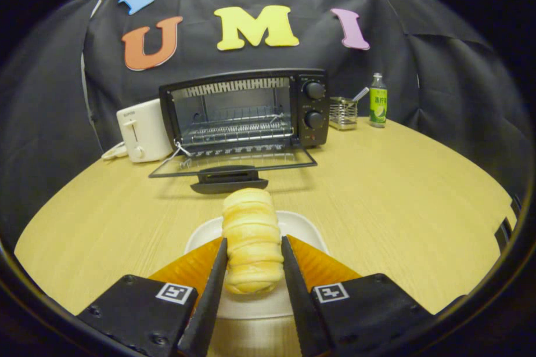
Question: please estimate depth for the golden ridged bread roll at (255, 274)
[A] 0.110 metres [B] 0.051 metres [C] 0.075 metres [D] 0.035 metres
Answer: A

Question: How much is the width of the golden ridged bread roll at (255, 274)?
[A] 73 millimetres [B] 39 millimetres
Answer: B

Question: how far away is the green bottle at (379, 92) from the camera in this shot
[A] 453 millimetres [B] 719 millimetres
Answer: A

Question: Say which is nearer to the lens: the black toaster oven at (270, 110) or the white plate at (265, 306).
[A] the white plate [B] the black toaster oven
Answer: A

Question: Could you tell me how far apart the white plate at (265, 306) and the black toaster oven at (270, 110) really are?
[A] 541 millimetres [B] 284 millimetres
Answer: A

